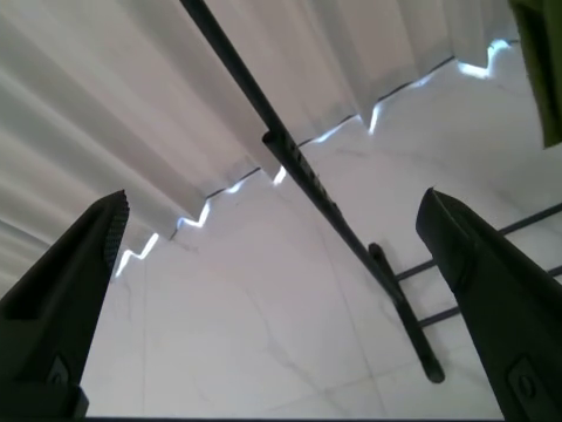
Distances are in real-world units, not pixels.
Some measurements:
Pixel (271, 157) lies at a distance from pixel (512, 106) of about 2.6 ft.
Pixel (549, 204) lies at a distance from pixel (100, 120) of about 4.4 ft.
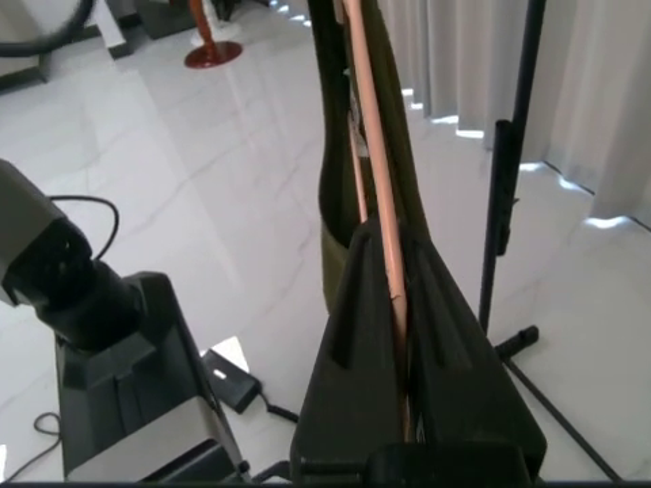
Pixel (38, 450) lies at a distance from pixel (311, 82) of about 6.8 ft.
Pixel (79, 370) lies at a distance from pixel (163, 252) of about 4.2 ft.
